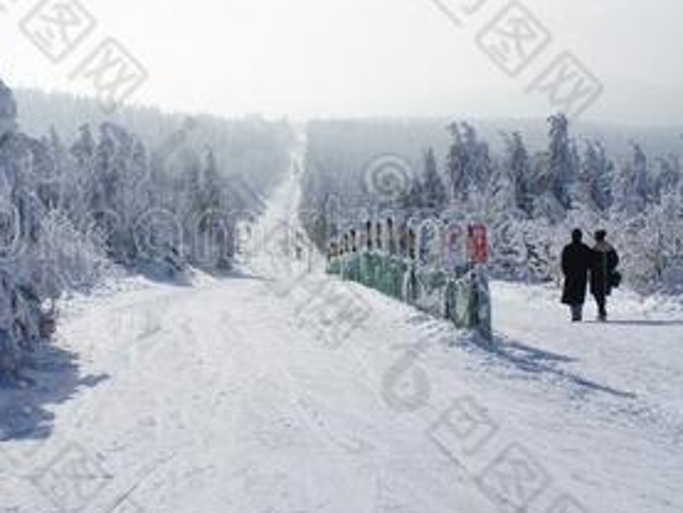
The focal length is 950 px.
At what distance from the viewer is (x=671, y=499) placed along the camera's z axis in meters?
7.27

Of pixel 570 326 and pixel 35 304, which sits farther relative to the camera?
pixel 570 326

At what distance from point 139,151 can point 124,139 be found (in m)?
11.9

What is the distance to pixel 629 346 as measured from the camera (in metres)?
14.5

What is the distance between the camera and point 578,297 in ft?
59.9

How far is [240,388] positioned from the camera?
11102 millimetres

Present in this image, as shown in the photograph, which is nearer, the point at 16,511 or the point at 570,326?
the point at 16,511

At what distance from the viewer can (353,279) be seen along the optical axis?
29716 millimetres

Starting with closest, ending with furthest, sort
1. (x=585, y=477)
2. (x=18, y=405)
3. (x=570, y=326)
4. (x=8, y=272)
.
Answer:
1. (x=585, y=477)
2. (x=18, y=405)
3. (x=8, y=272)
4. (x=570, y=326)

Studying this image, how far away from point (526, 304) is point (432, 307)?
4.85m

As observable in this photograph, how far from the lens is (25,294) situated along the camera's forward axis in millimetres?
12926

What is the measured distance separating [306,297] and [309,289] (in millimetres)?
3166

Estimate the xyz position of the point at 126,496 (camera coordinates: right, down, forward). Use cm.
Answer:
(-157, 175, 684)

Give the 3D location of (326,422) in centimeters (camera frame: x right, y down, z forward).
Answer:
(-16, 164, 944)

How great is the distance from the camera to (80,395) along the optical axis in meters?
10.7

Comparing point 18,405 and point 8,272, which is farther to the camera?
point 8,272

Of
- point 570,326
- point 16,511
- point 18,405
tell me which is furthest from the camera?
point 570,326

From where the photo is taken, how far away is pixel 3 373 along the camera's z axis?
11.4 meters

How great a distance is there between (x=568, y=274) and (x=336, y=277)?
16.4m

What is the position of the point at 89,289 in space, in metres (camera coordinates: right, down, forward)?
(-9.12, 1.21, 33.65)

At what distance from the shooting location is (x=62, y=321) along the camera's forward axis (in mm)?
18704

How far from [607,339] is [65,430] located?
9207 mm

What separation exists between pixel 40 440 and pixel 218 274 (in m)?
62.7
